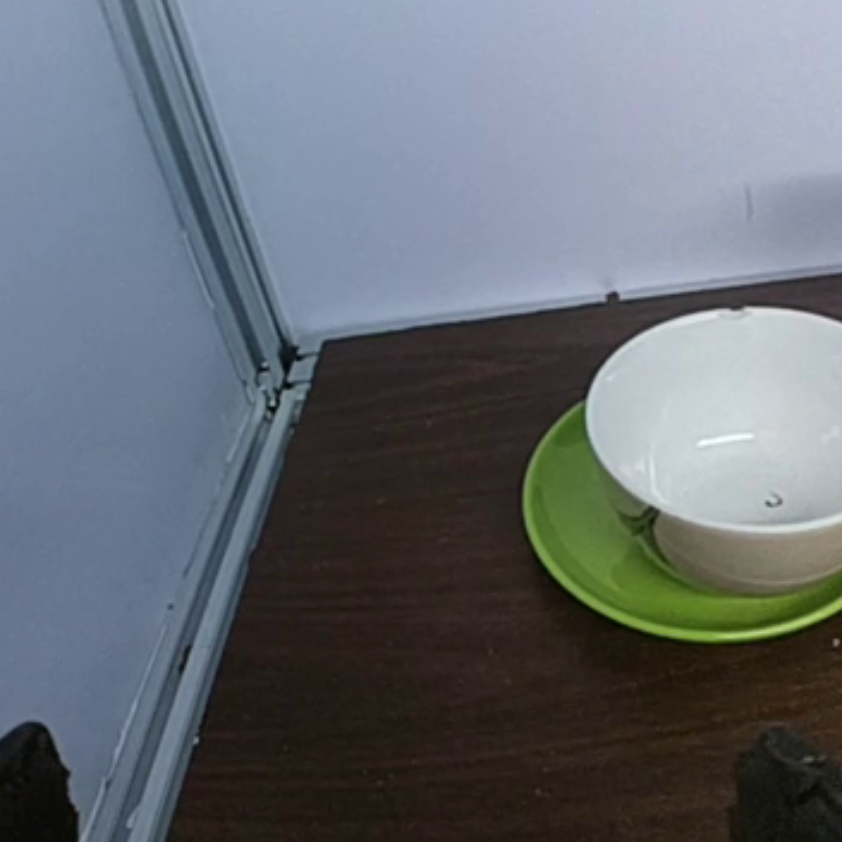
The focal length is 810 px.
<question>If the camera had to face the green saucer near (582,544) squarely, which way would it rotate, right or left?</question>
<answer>right</answer>
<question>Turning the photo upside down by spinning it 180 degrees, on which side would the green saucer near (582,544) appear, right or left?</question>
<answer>left</answer>
